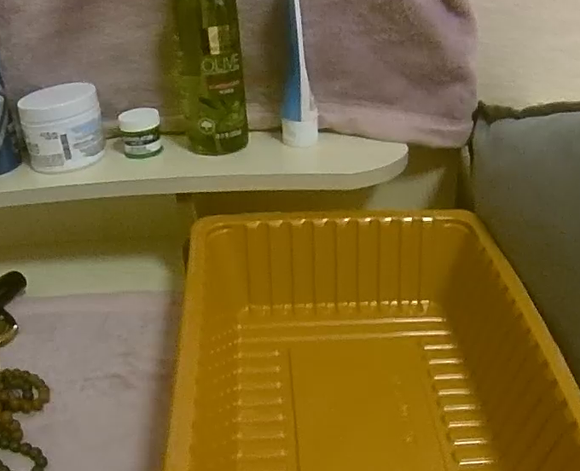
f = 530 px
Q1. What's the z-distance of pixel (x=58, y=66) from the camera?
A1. The range from the camera to pixel (x=58, y=66) is 412 millimeters.

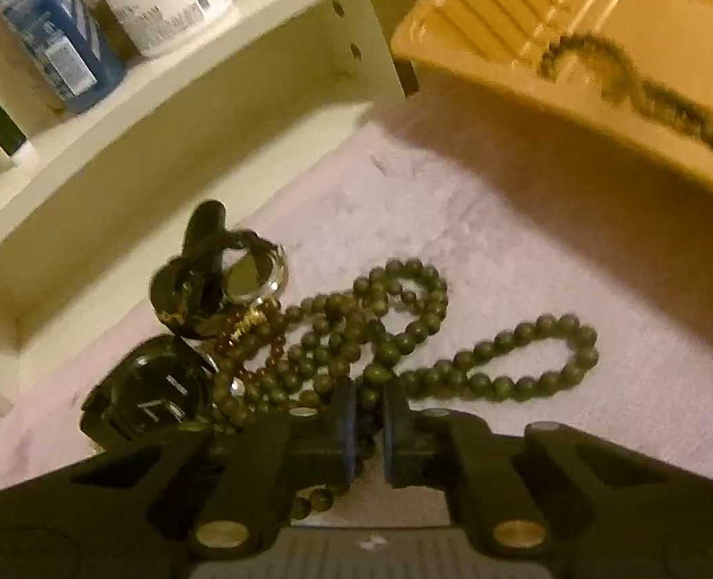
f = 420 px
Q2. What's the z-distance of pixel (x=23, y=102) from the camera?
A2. The range from the camera to pixel (x=23, y=102) is 196 millimeters.

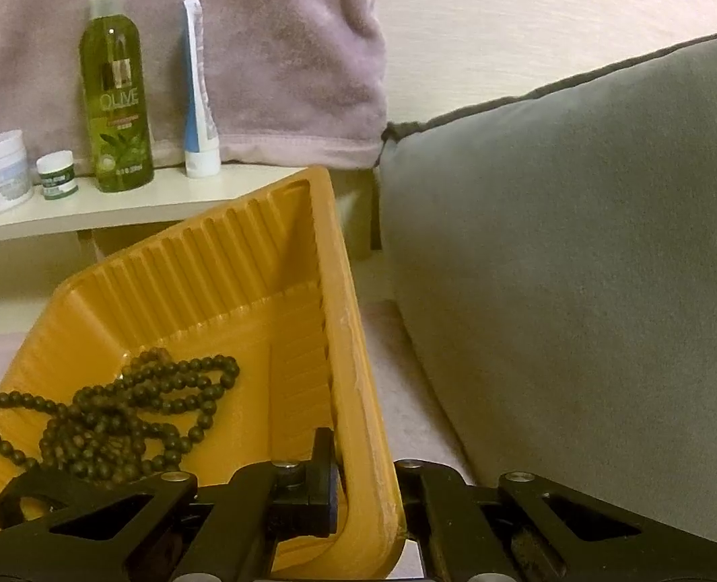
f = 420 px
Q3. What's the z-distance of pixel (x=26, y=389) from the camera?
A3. The range from the camera to pixel (x=26, y=389) is 183 millimeters.

